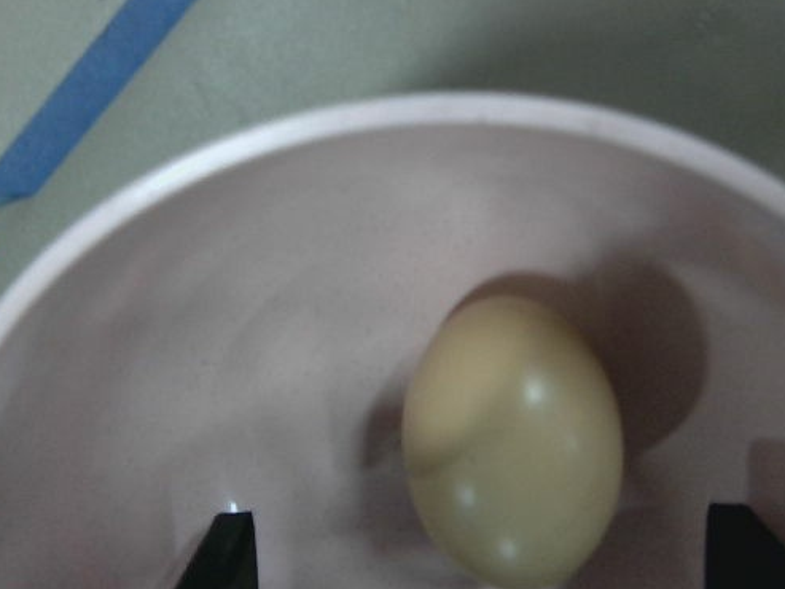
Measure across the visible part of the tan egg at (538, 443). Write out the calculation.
Real span ≈ 4.2 cm
Edge pixels: (402, 443), (623, 443)
Span in pixels = 623 - 402 = 221 px
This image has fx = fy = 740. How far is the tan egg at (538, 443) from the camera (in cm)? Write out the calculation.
Depth = focal length · real span / span in pixels = 740 · 4.2 / 221 = 14.1 cm
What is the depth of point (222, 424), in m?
0.158
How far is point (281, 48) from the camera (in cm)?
14.7
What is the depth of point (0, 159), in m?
0.154
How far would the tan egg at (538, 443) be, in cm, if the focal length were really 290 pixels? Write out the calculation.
Depth = focal length · real span / span in pixels = 290 · 4.2 / 221 = 5.5 cm
